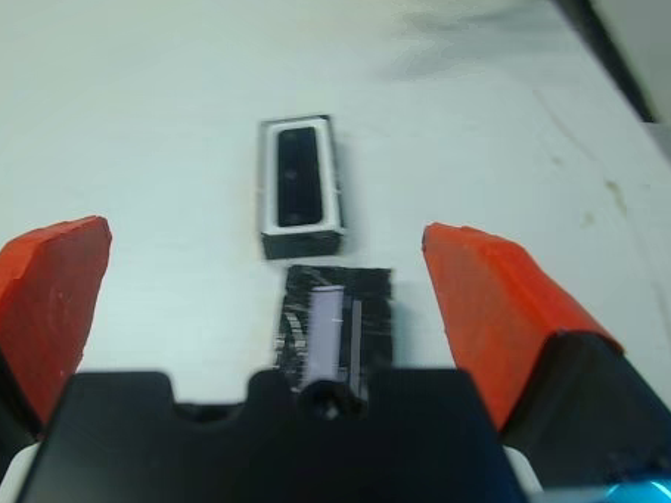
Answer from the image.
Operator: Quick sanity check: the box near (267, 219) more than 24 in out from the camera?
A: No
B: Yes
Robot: A
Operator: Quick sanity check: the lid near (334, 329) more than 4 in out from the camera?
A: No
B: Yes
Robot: B
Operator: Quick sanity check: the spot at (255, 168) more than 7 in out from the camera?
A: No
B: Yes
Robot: B
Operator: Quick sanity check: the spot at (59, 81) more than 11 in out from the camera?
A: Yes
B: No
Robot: A
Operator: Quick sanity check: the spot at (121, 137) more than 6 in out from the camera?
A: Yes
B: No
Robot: A
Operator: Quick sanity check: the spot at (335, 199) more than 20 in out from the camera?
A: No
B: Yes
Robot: A
